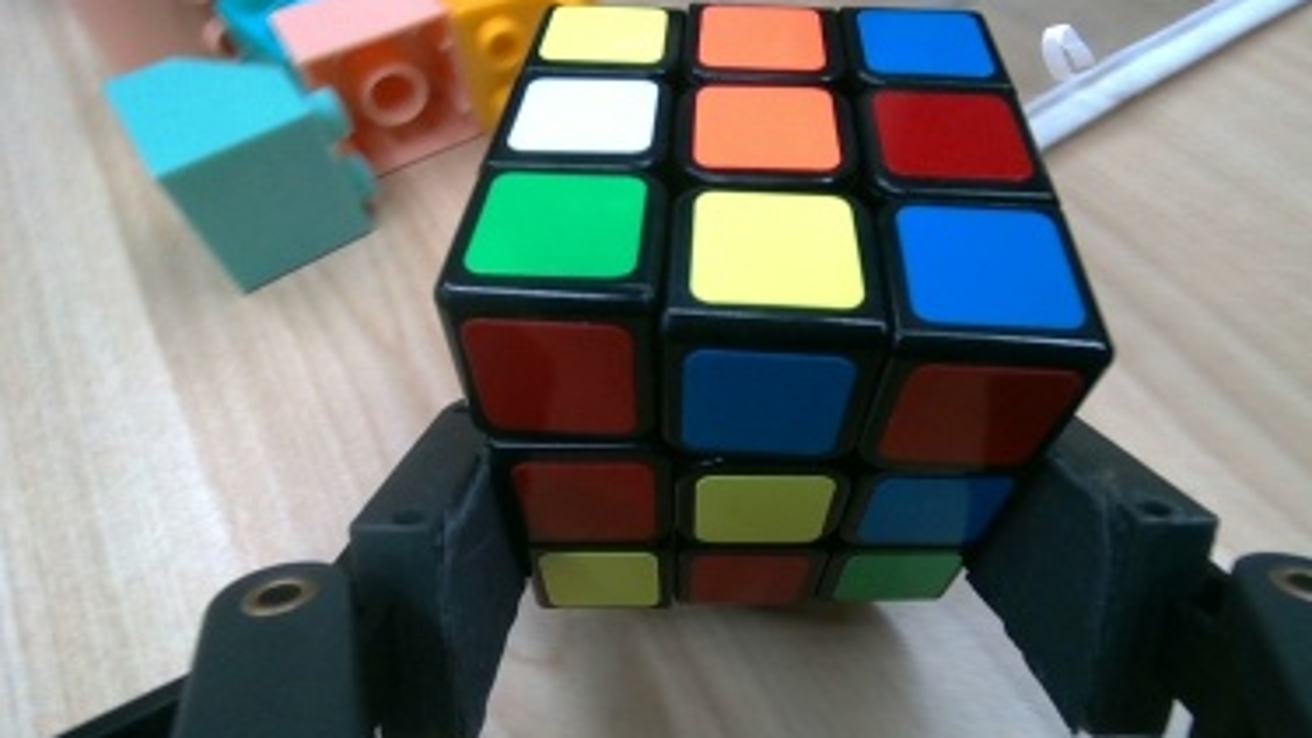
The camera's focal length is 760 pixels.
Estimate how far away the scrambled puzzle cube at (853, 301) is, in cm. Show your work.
Physical size ≈ 5.3 cm
Opposite edges: (442, 311), (1089, 296)
Apparent size = √((1089 − 442)² + (311 − 296)²) = 647 px
Depth = focal length × physical size / apparent size = 760 × 5.3 / 647 = 6.2 cm
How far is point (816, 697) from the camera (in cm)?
11.4
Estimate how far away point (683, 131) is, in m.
0.07
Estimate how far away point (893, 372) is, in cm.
6.2
